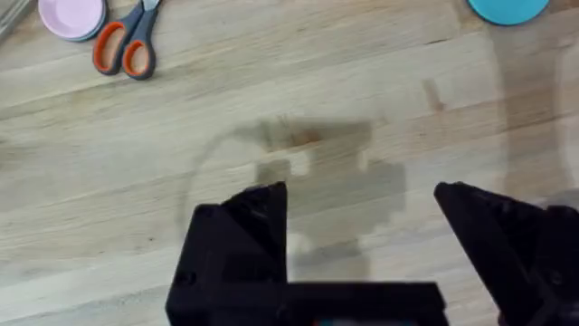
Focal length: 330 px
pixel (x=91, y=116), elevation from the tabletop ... 0.0 centimetres
